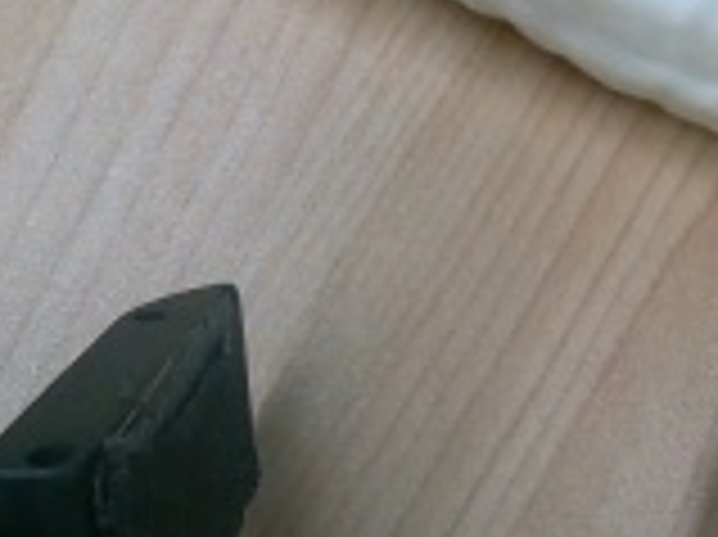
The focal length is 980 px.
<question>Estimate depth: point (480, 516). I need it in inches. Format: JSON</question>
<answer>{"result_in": 4.1}</answer>
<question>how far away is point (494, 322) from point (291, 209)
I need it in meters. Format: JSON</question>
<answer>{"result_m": 0.027}</answer>
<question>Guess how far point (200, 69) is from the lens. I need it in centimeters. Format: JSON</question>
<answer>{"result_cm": 12.6}</answer>
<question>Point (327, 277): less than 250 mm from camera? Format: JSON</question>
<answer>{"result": true}</answer>
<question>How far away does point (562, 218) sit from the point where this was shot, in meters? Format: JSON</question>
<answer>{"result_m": 0.116}</answer>
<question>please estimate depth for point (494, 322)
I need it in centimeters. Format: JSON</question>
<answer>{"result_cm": 11.1}</answer>
